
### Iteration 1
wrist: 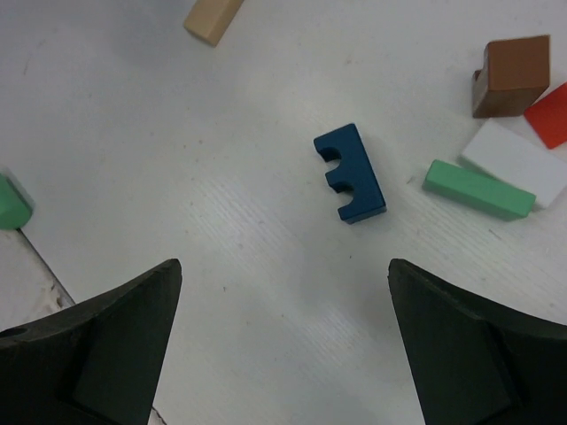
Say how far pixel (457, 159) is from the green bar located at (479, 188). About 3.3 cm apart.
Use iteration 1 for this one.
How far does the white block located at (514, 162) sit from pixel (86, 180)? It's about 34.8 cm.

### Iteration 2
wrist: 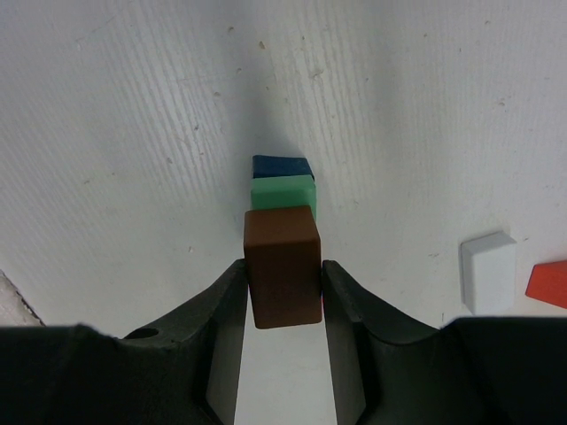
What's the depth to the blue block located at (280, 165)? Maybe 18.3 cm.
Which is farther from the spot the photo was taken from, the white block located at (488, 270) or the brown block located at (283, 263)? The white block is the farther one.

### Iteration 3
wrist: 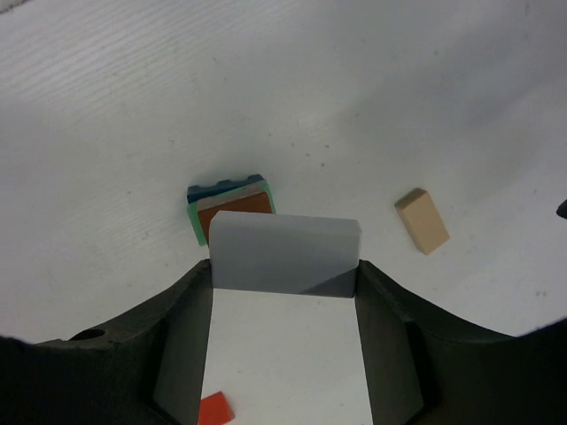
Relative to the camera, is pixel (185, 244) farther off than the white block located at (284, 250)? Yes.
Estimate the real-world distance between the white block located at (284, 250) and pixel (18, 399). 10.0 cm or so.
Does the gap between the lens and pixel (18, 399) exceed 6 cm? No.
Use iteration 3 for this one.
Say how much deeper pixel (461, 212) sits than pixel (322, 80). 8.1 cm behind.
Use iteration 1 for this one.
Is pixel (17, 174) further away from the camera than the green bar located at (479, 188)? Yes.
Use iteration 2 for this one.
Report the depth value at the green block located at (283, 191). It's 15.4 cm away.
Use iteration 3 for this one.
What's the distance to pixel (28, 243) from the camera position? It's roughly 25.2 cm from the lens.
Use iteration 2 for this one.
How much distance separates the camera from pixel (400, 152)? It's 19.7 cm away.
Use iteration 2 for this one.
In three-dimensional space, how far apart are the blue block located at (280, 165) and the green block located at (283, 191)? Straight line: 3.3 cm.
